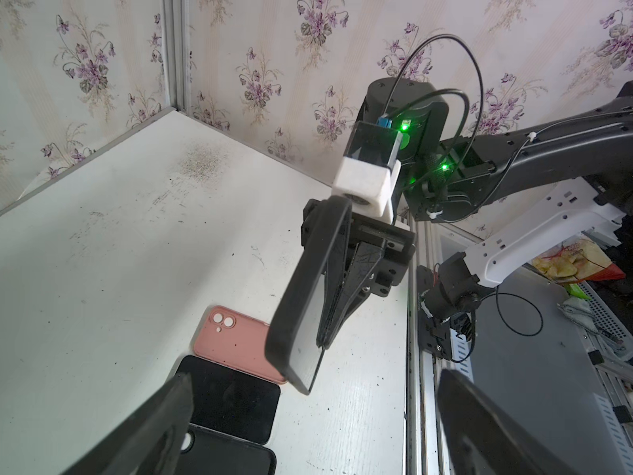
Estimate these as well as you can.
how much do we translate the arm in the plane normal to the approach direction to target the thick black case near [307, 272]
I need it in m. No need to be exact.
left: 0.00 and up: 0.03
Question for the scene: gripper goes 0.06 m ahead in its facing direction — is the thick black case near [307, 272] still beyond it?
No.
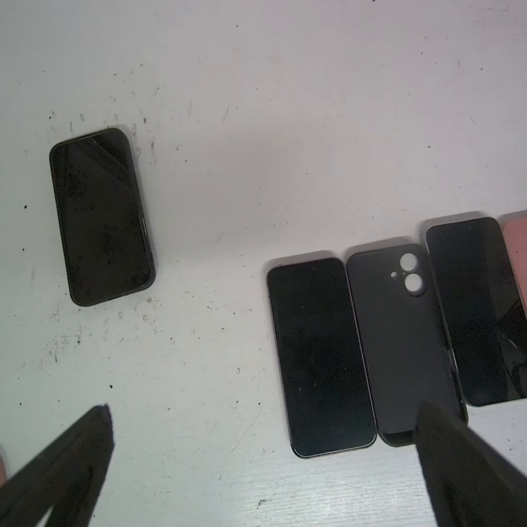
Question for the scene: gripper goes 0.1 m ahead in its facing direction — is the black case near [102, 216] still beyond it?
Yes.
